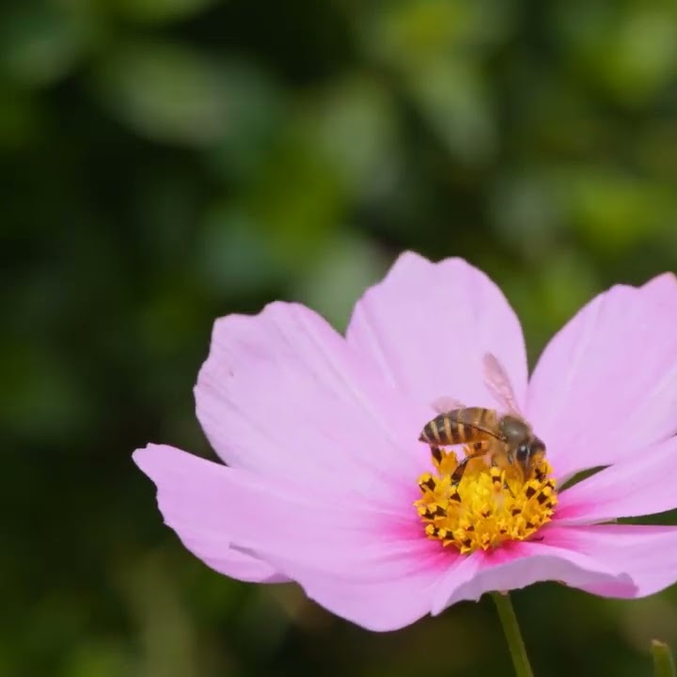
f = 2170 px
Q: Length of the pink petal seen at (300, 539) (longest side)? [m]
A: 0.03 m.
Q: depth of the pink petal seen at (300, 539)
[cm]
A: 19 cm.
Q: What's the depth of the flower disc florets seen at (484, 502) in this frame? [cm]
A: 21 cm.
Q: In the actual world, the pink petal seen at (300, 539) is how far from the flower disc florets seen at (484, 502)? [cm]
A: 2 cm.
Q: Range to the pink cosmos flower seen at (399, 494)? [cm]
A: 21 cm.
